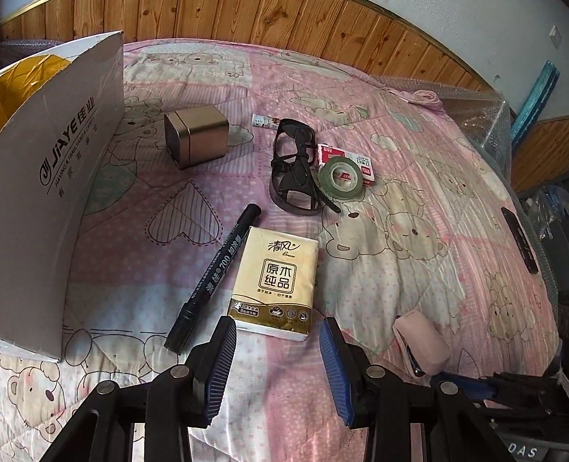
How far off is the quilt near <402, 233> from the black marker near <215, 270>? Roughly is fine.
approx 0.21 metres
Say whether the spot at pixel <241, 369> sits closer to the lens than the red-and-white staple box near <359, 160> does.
Yes.
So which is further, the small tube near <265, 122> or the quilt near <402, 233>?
The farther one is the small tube.
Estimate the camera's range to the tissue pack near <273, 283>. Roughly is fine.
Close to 0.16 metres.
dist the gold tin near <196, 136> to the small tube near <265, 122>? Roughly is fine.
Somewhere around 0.12 metres.
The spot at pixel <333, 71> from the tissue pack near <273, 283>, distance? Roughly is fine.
Close to 0.60 metres.
